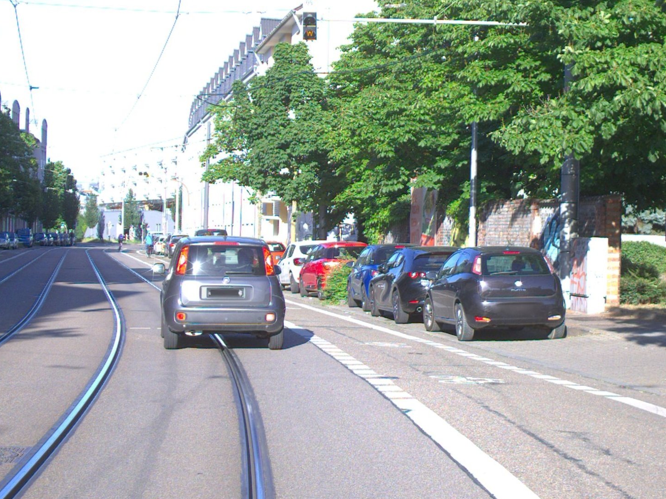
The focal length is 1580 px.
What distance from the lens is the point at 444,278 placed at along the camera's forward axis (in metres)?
26.7

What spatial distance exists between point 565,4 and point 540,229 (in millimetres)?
9781

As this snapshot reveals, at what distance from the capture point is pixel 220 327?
65.9 ft

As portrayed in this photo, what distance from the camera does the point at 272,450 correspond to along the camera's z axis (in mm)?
11356

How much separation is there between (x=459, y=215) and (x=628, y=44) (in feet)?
57.9

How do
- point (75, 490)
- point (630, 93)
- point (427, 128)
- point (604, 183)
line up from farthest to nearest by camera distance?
point (427, 128) → point (604, 183) → point (630, 93) → point (75, 490)

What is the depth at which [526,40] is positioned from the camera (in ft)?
107

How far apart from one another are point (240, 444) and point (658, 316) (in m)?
17.1

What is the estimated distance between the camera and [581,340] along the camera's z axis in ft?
78.8

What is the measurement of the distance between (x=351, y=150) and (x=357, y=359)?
1134 inches

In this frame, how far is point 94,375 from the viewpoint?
16.8 metres

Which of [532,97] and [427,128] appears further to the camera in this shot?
[427,128]

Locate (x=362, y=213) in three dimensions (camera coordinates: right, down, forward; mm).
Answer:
(1147, -1396, 61622)

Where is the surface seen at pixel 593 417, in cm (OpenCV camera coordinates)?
(225, 145, 1366)

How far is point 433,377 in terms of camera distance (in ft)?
56.6

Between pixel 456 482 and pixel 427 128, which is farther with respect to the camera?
pixel 427 128

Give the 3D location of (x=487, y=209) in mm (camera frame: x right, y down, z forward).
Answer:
(3831, -975, 38974)

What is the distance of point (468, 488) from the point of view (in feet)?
31.2

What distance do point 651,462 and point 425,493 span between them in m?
2.09

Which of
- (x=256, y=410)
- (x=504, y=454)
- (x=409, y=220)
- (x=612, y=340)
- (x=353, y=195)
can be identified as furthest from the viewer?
(x=353, y=195)

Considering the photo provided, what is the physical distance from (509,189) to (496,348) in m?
19.8

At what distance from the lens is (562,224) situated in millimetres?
33710

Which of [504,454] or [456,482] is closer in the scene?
[456,482]
